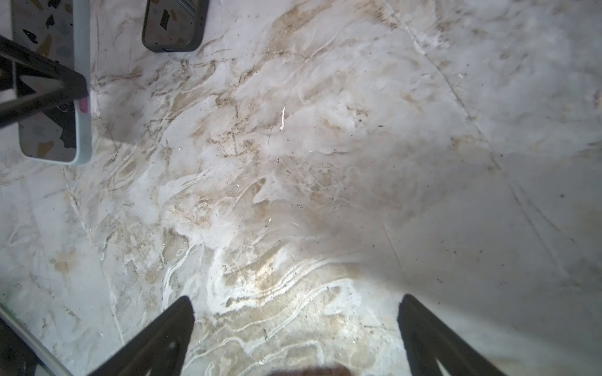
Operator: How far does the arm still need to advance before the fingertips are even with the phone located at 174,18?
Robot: 19.0 cm
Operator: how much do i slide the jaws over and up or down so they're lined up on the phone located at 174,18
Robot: 11.6 cm left; 13.1 cm up
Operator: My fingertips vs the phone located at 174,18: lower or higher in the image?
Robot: lower
